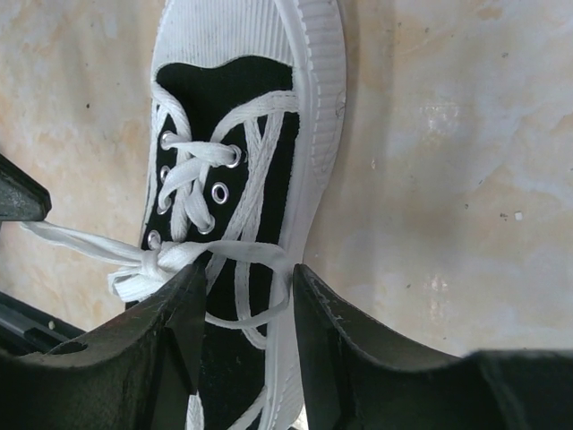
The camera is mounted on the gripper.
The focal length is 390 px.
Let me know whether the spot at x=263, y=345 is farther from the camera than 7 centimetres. Yep
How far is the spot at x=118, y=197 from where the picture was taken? 27.2 centimetres
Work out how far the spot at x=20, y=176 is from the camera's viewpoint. 18.4 centimetres
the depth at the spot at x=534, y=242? 14.6 centimetres
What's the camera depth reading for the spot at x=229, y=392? 16.1 centimetres
